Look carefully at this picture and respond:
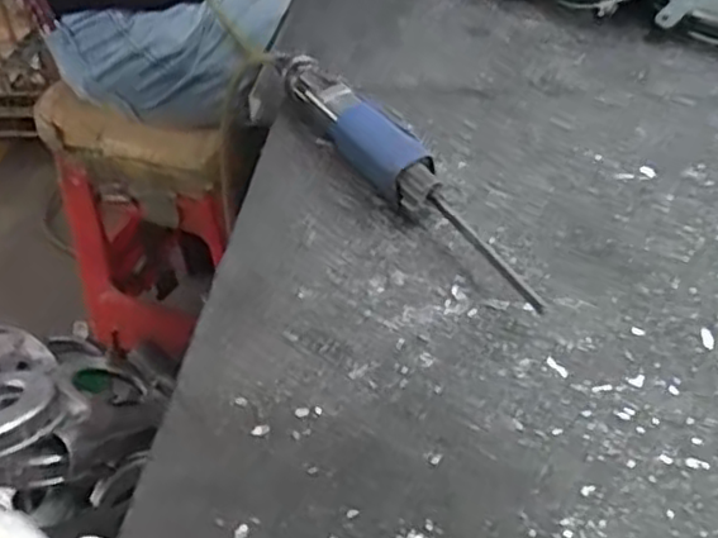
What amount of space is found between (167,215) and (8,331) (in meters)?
0.248

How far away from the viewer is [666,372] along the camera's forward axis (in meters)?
0.380

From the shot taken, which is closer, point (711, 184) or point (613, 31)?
point (711, 184)

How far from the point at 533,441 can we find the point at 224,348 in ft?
0.510

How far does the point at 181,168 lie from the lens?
100.1 cm

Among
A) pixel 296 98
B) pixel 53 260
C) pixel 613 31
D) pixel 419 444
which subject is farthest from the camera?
pixel 53 260

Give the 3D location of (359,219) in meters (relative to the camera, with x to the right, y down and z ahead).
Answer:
(0.000, -0.029, 0.480)

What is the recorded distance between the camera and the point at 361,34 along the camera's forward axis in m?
0.652

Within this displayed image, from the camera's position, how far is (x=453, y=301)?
0.424 meters

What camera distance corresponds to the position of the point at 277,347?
0.409m

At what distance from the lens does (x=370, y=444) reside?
0.362 metres

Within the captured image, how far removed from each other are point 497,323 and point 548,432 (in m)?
0.071

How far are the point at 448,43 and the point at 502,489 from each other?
41.1 centimetres

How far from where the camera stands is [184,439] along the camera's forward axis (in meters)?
0.373

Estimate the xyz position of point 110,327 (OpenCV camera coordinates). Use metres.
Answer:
(-0.353, 0.083, 1.173)

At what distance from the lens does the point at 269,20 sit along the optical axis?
96.8 cm

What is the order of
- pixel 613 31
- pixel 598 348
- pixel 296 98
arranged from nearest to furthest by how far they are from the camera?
pixel 598 348 → pixel 296 98 → pixel 613 31

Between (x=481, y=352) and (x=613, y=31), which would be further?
(x=613, y=31)

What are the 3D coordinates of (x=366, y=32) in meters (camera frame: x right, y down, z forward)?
(0.006, -0.189, 0.657)

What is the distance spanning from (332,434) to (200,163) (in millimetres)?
672

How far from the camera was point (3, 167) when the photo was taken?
6.055ft

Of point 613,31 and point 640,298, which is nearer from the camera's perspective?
point 640,298

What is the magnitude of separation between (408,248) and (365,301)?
0.047 metres
